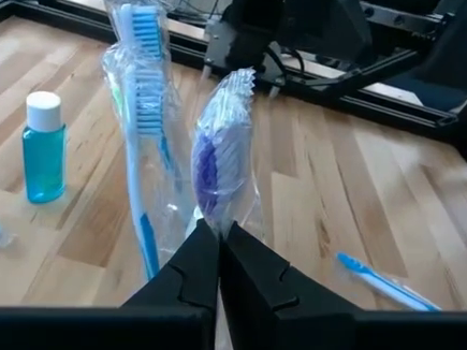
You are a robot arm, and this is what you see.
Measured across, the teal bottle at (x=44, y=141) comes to 1in.
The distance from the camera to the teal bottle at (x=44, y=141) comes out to 10in.
